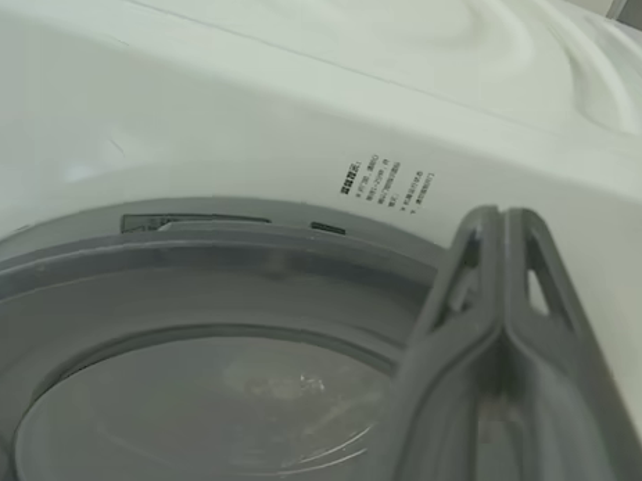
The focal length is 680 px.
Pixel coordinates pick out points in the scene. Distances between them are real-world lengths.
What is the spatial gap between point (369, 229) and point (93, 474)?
229 millimetres

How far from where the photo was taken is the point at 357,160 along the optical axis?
1.116 feet

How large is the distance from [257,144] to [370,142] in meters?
0.054

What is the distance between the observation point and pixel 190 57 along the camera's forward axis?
322mm

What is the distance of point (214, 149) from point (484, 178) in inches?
5.23

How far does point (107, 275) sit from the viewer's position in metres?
0.335

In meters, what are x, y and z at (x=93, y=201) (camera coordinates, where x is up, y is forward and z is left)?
(0.020, 0.362, 0.108)

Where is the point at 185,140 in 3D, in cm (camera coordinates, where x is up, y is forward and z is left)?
(4.8, 33.9, 6.3)

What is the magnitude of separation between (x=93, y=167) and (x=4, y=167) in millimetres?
39

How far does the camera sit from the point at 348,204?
35.4cm

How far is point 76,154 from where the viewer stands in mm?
347

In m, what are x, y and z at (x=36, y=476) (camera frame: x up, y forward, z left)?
(-0.132, 0.445, 0.157)

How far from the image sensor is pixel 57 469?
0.447 meters

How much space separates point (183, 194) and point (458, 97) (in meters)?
0.158

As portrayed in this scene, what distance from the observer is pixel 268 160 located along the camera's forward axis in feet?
1.124

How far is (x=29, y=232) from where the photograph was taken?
37.5cm

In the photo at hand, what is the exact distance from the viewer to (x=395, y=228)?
36.6 centimetres

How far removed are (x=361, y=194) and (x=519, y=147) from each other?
0.090 metres
